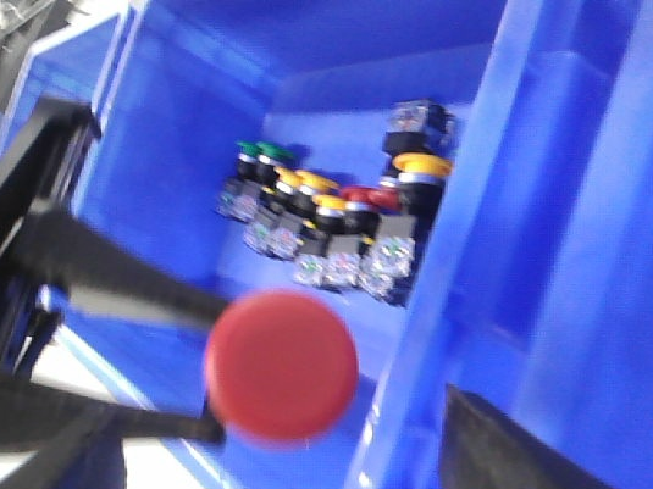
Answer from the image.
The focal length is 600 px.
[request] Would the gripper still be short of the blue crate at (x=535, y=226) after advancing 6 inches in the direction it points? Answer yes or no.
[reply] no
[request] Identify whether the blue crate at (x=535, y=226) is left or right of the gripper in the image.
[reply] right
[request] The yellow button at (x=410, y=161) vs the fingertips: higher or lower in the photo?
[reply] higher
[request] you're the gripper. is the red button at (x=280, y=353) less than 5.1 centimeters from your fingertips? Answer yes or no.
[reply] yes
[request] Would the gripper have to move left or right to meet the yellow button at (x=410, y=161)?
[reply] right
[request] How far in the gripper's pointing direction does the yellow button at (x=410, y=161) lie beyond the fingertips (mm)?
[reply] 256 millimeters
